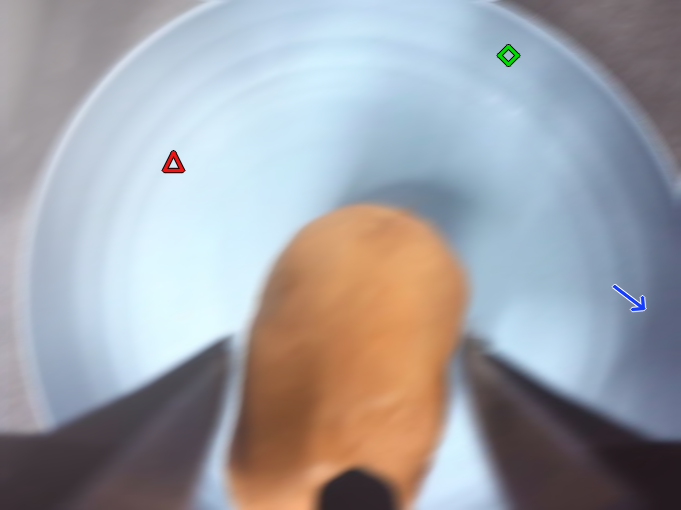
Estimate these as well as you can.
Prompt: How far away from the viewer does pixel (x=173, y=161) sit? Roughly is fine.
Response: about 0.16 metres

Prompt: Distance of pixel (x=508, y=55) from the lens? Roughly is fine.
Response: about 0.13 metres

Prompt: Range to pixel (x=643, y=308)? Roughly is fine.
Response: about 0.14 metres

